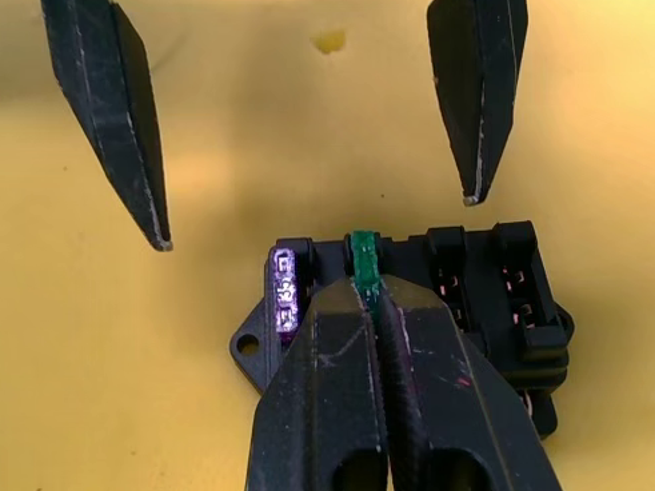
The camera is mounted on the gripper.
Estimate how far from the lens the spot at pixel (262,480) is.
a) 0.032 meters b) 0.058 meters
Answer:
b) 0.058 meters
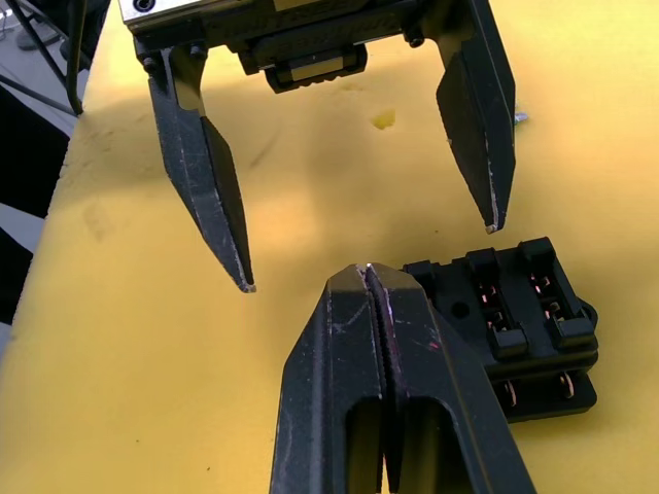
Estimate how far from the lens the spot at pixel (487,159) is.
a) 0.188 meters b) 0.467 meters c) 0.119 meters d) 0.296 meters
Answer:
c) 0.119 meters
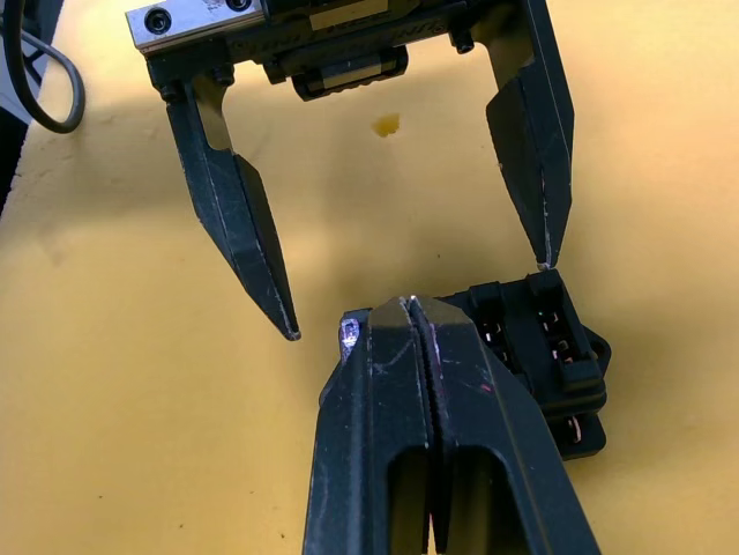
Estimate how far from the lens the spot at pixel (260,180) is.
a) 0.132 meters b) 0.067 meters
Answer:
a) 0.132 meters
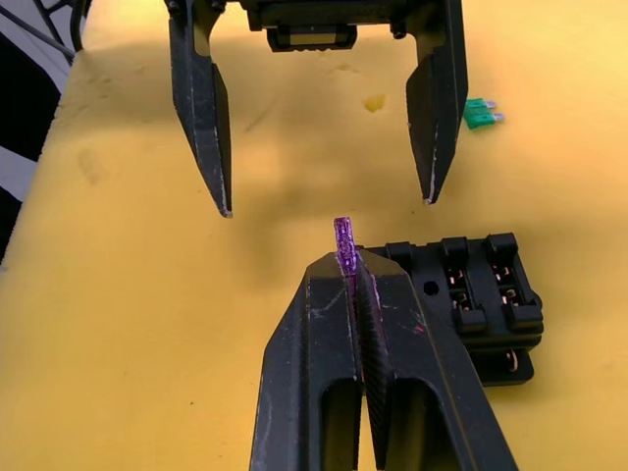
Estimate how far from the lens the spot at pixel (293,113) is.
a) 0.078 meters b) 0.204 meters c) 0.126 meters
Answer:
b) 0.204 meters
